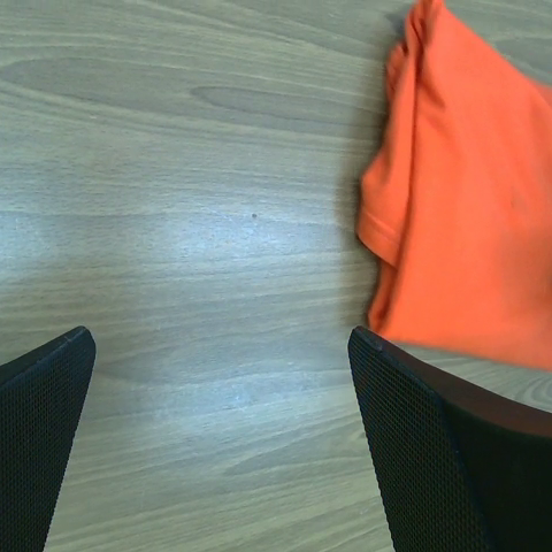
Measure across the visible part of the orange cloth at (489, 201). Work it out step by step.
Physical span ~ 20.9 cm
Endpoints: (463, 352), (514, 68)
Span in the image = sqrt((514 - 463)**2 + (352 - 68)**2) = 289 px
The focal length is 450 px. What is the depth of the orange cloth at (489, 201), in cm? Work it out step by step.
Distance from the camera = focal length * physical span / span in the image = 450 * 20.9 / 289 = 32.5 cm
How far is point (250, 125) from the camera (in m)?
0.261
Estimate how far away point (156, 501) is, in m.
0.242
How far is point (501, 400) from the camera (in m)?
0.086
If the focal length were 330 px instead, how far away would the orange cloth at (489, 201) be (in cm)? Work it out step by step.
Distance from the camera = focal length * physical span / span in the image = 330 * 20.9 / 289 = 23.9 cm
